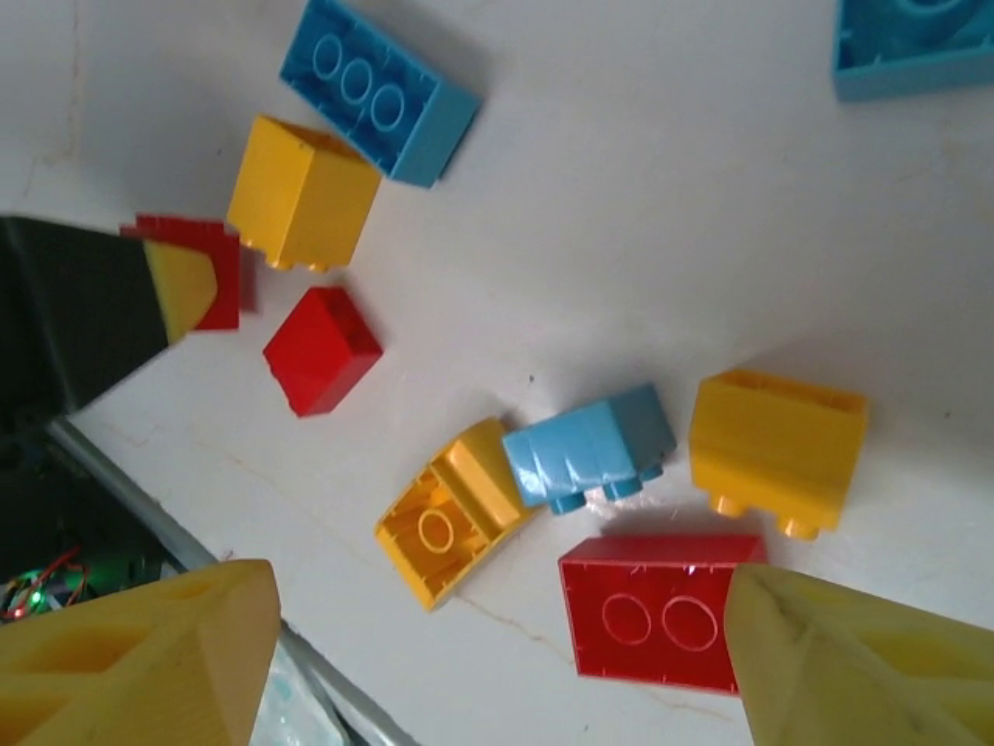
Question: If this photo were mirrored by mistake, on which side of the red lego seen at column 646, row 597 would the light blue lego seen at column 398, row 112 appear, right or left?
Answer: right

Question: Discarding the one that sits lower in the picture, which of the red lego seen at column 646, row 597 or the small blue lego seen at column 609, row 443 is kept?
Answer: the small blue lego

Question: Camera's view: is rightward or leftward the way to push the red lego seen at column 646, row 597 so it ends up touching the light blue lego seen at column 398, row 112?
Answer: leftward

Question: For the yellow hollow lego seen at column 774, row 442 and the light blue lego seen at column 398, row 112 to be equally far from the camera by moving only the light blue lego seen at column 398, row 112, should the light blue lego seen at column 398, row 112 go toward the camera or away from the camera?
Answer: toward the camera

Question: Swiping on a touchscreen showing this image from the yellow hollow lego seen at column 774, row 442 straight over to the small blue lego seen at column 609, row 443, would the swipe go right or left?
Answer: left

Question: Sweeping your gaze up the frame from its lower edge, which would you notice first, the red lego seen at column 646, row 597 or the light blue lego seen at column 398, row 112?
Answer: the red lego

